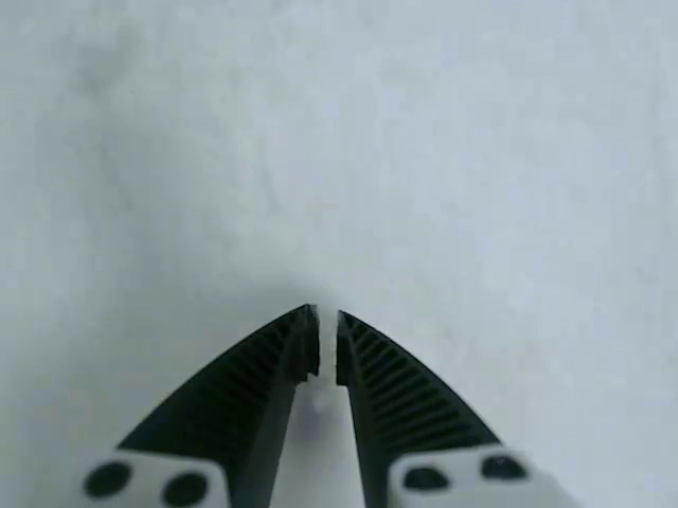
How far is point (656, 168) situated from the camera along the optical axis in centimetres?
13.2

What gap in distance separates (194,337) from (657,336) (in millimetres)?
128

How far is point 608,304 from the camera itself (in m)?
0.129

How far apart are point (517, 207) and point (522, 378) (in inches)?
1.85

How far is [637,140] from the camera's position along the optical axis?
0.133 m

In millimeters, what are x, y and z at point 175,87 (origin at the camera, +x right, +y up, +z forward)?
(-54, 52, 149)

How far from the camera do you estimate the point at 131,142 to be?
149 mm

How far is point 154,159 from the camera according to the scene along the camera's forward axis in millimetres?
148

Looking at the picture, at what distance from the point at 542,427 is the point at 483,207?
0.061 m

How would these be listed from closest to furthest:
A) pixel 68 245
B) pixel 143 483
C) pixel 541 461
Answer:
pixel 143 483
pixel 541 461
pixel 68 245

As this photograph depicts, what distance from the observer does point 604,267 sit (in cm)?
13.0

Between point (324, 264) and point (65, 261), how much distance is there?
80 mm

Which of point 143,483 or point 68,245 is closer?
point 143,483

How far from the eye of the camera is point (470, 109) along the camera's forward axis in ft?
0.456

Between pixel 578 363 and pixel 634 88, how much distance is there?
0.257ft

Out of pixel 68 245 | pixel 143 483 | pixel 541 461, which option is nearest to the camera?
pixel 143 483

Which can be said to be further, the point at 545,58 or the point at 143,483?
the point at 545,58

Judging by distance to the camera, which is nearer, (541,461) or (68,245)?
(541,461)

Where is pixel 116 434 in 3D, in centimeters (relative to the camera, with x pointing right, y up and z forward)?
(-6.8, -5.3, 14.0)

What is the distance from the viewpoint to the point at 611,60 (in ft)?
0.447

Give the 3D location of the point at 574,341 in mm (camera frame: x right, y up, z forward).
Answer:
(61, -23, 129)

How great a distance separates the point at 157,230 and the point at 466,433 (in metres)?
0.106

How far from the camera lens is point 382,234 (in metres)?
0.138
